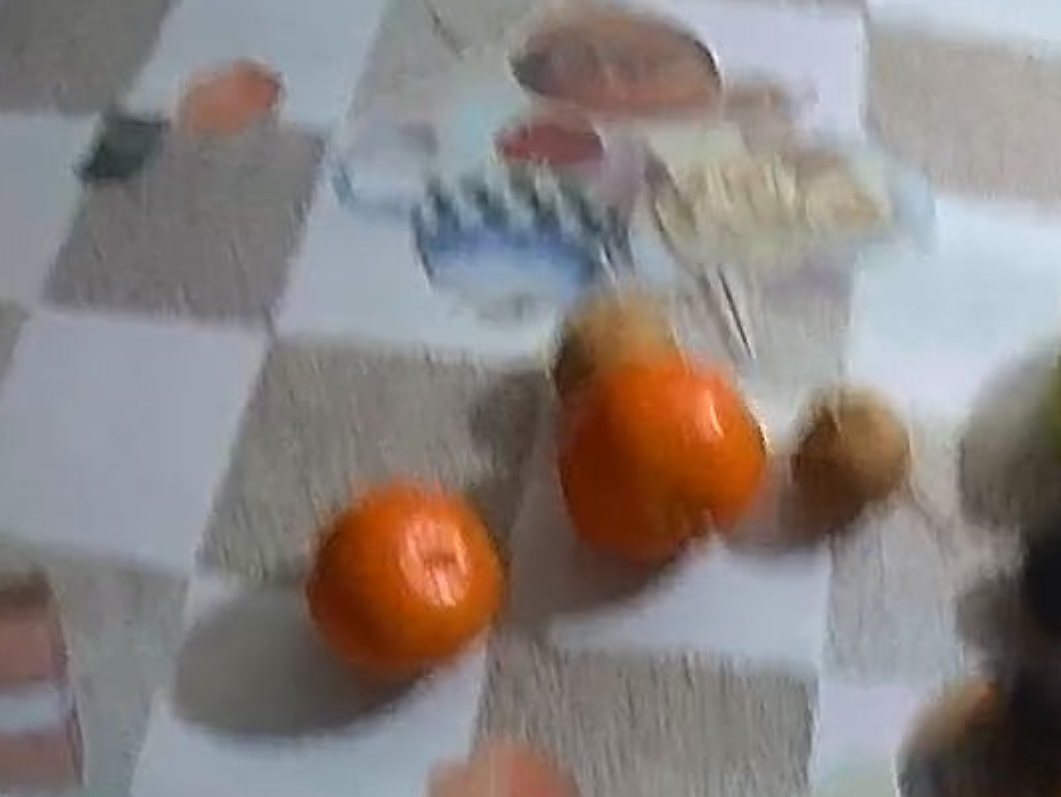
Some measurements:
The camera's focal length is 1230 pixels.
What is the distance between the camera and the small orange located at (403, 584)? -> 223 mm
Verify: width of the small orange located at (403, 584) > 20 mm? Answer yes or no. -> yes
